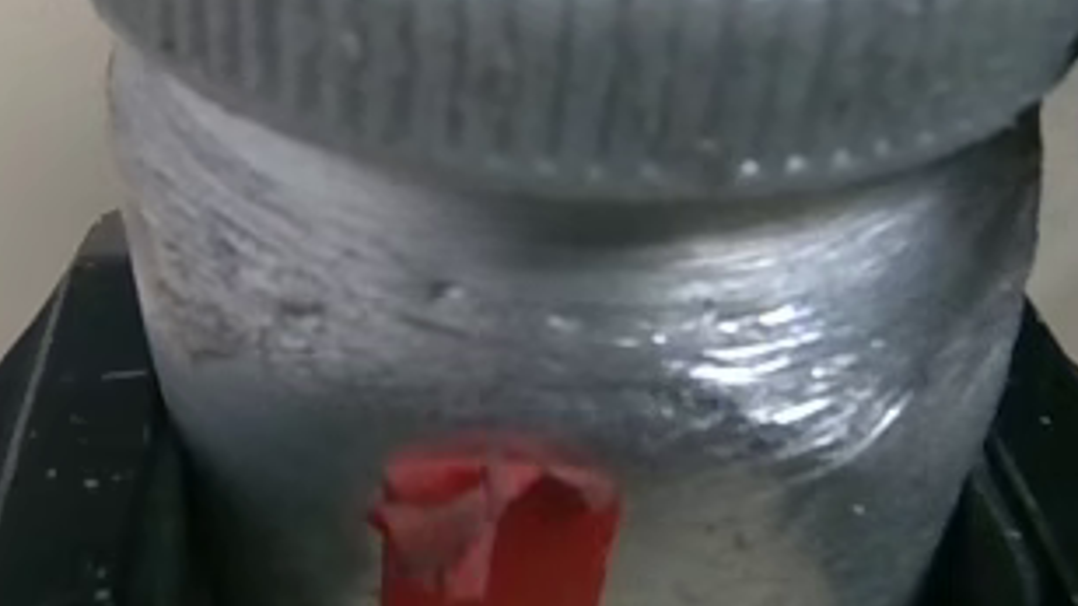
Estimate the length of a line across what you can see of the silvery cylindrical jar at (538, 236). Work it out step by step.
True size ≈ 4.0 cm
Endpoints: (133, 254), (1035, 214)
Apparent size = √((1035 − 133)² + (254 − 214)²) = 903 px
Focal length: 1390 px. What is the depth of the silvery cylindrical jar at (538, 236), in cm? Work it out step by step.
Depth = focal length × true size ÷ apparent size = 1390 × 4.0 ÷ 903 = 6.2 cm
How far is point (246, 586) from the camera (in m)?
0.070
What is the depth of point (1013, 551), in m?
0.061
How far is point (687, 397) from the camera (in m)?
0.054
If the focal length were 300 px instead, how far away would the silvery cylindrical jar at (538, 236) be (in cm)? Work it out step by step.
Depth = focal length × true size ÷ apparent size = 300 × 4.0 ÷ 903 = 1.3 cm
